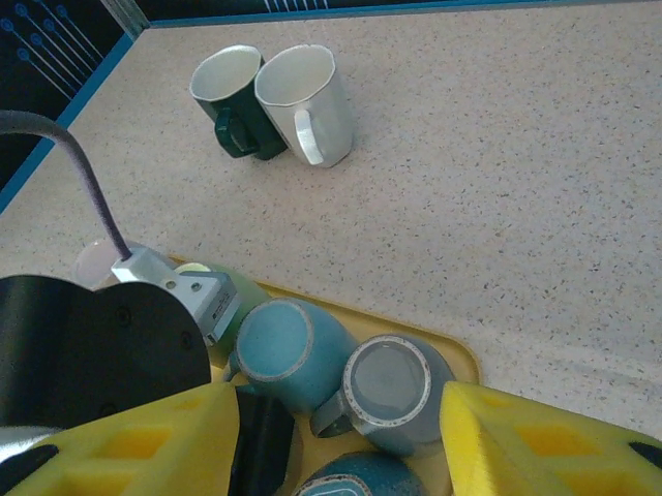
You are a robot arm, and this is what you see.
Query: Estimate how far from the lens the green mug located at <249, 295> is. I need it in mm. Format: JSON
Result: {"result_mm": 332}
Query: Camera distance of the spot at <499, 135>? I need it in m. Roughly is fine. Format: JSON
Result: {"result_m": 0.42}
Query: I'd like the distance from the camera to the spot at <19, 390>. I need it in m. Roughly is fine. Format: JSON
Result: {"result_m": 0.09}
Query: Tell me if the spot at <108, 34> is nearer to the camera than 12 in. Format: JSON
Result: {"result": false}
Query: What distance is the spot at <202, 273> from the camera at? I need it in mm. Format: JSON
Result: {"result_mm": 246}
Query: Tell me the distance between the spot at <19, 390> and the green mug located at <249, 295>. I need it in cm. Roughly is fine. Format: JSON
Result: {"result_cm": 24}
